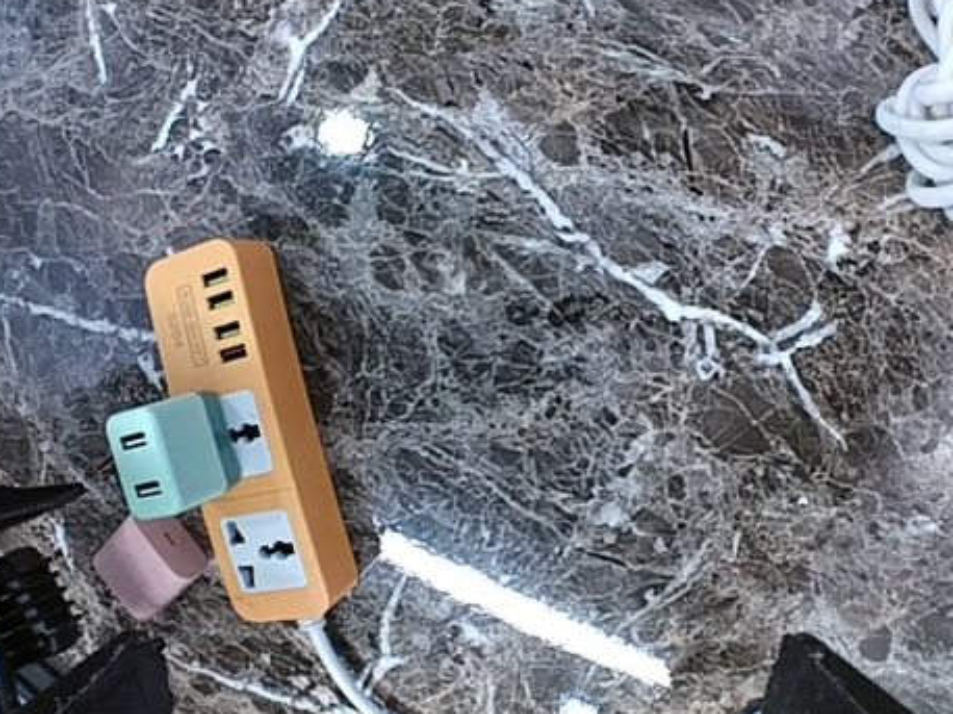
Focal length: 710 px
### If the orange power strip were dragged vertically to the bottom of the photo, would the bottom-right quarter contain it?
No.

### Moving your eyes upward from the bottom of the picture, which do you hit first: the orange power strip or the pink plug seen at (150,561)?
The pink plug.

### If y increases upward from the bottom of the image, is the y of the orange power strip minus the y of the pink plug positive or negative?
Positive.

